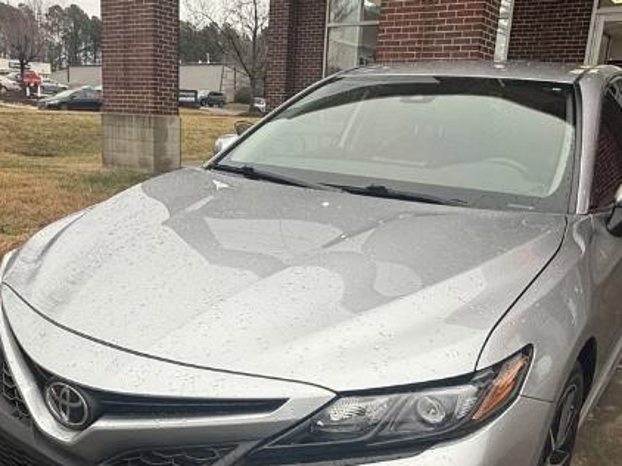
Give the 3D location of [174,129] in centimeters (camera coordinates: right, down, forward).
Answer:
(-221, -161, 1080)

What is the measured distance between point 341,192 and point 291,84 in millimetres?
11427

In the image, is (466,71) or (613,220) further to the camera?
(466,71)

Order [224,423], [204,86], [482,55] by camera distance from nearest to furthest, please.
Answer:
[224,423], [482,55], [204,86]

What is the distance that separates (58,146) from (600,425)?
15.5 m

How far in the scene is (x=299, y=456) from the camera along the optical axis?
52.3 inches

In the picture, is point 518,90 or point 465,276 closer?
point 465,276

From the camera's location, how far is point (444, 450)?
1364mm

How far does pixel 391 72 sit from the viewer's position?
3348mm

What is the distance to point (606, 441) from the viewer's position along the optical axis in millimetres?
2823

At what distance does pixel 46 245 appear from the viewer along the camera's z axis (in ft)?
7.15

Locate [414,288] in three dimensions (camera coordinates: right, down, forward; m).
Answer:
(0.26, 0.15, 1.66)

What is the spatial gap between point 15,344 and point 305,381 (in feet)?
2.66

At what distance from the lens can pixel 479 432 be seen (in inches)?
55.3

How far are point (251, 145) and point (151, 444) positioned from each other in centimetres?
189

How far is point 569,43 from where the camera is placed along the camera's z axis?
9.93 meters

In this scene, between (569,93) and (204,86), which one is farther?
(204,86)

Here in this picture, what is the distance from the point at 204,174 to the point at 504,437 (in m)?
1.78

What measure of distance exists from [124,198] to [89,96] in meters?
34.1

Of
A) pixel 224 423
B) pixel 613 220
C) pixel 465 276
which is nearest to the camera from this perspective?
pixel 224 423

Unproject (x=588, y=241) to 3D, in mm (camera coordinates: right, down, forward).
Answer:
(918, 39, 2225)

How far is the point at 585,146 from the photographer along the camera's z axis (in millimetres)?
2541

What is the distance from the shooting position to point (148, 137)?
10.6m
